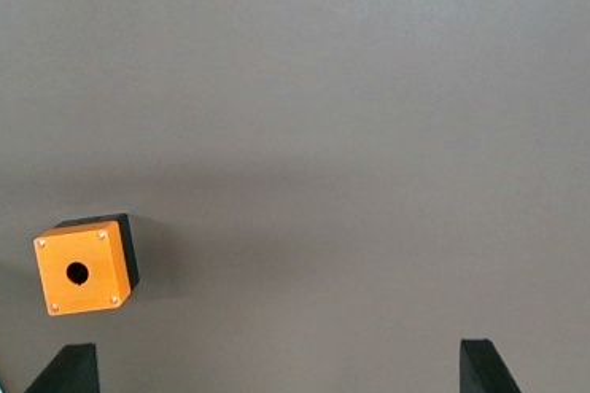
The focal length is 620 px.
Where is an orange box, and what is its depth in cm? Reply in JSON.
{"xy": [85, 256], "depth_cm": 58.4}
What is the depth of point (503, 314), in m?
0.656
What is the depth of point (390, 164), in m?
0.636
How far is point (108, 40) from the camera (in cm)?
62.1
